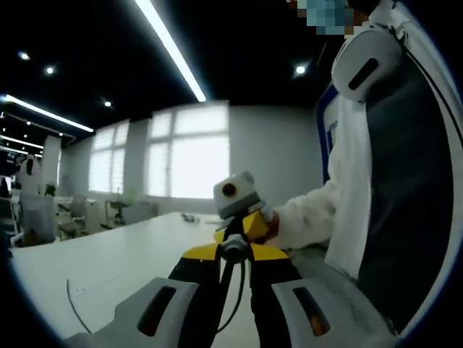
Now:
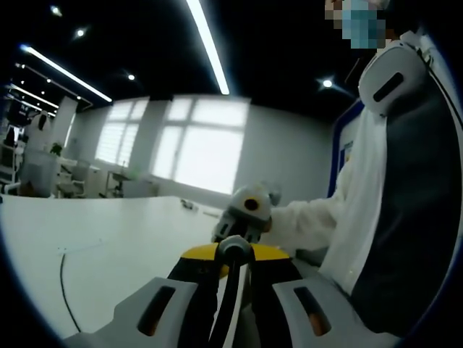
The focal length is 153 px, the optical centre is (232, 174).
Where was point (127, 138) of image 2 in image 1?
[116, 164]
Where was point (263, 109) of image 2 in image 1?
[243, 107]
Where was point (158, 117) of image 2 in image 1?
[141, 138]
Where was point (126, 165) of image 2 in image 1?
[121, 191]
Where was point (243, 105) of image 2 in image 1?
[222, 108]
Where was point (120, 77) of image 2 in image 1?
[97, 105]
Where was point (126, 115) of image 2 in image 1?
[110, 142]
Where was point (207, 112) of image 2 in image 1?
[188, 122]
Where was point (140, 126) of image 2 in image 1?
[126, 150]
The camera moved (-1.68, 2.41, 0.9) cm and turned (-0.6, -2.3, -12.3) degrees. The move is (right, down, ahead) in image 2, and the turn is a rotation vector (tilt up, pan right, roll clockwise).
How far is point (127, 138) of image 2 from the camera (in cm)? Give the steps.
Match in image 1: (116, 164)
Lens distortion: too large to triangulate
Estimated depth ≈ 267.0 cm
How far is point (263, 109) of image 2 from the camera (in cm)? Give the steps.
Match in image 1: (243, 107)
Lens distortion: too large to triangulate
Estimated depth ≈ 235.6 cm
